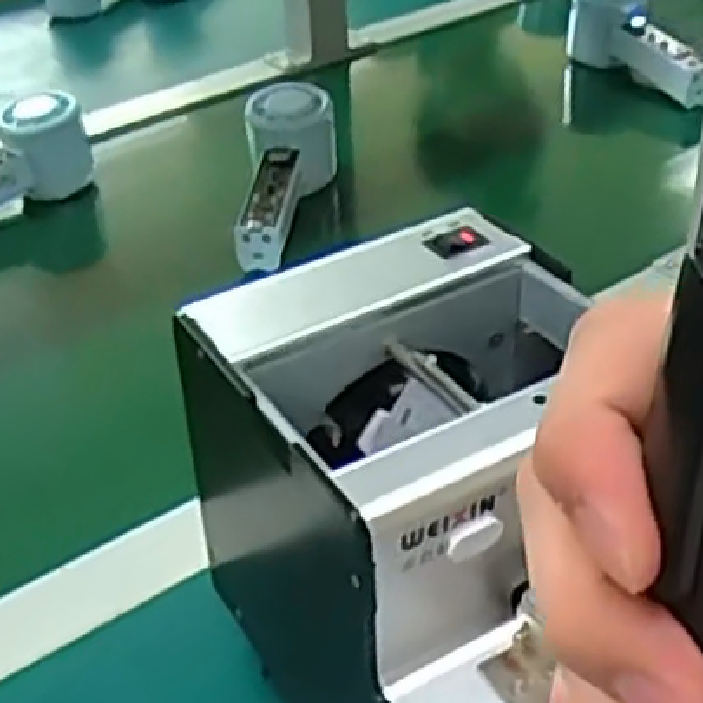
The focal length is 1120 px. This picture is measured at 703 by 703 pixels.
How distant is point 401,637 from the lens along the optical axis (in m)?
0.335

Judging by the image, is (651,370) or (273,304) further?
(273,304)

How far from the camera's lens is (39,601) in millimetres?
460

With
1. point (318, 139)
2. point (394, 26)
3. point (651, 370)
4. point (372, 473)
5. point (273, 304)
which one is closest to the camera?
point (651, 370)

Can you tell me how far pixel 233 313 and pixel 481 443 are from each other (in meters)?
0.099

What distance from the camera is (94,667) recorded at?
434mm

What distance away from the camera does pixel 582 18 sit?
2.931 feet

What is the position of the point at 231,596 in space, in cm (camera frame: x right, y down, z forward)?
(-4.8, 9.8, 45.4)

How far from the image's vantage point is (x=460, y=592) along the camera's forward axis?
340 mm

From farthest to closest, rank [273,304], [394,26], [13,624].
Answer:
[394,26] → [13,624] → [273,304]

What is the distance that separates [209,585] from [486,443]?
0.607 feet

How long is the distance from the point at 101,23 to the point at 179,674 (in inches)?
32.60

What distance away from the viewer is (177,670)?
1.423 ft

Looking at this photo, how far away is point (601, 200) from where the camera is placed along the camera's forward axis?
0.951 metres

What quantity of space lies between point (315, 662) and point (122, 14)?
2.765 ft

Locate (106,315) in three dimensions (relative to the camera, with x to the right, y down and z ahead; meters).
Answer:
(-0.180, -0.027, 0.816)

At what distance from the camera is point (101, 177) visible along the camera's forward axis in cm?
80.1

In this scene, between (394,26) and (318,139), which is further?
(394,26)

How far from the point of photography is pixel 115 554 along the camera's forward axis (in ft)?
1.556

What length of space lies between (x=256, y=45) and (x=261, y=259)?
41.0 centimetres

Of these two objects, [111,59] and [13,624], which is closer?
[13,624]

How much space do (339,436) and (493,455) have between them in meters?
0.091

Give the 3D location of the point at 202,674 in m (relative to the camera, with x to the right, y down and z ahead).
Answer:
(-0.057, 0.124, 0.433)
